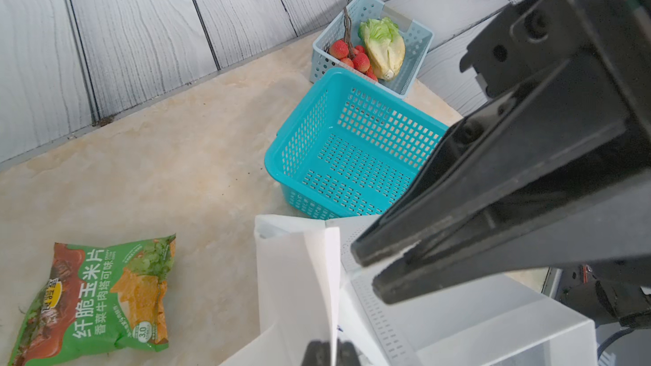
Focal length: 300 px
the snack packet left/right of gripper ... left
axial distance tip to the snack packet ... 6.4 in
